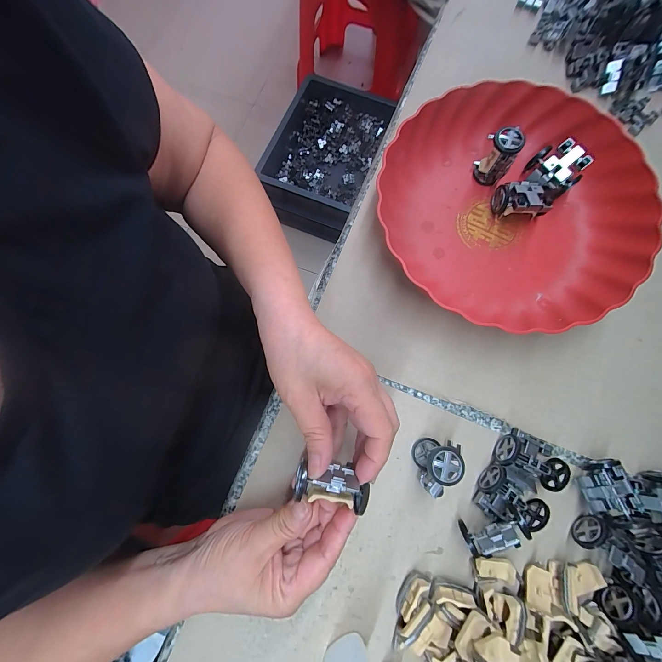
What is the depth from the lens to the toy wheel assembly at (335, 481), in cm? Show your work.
Opposite edges: (295, 475), (369, 493)
Actual size across the view ≈ 5.1 cm
Size in pixels = sqrt((369 - 295)^2 + (493 - 475)^2) = 76 px
Focal length ≈ 300 px
Depth = focal length * actual size / size in pixels = 300 * 5.1 / 76 = 20.1 cm
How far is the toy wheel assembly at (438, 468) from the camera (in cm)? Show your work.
Opposite edges: (434, 439), (434, 498)
Actual size across the view ≈ 4.9 cm
Size in pixels = 498 - 439 = 59 px
Depth = focal length * actual size / size in pixels = 300 * 4.9 / 59 = 24.9 cm
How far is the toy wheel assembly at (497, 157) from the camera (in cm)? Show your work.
Opposite edges: (515, 126), (478, 183)
Actual size across the view ≈ 6.9 cm
Size in pixels = sqrt((515 - 478)^2 + (183 - 126)^2) = 68 px
Depth = focal length * actual size / size in pixels = 300 * 6.9 / 68 = 30.4 cm
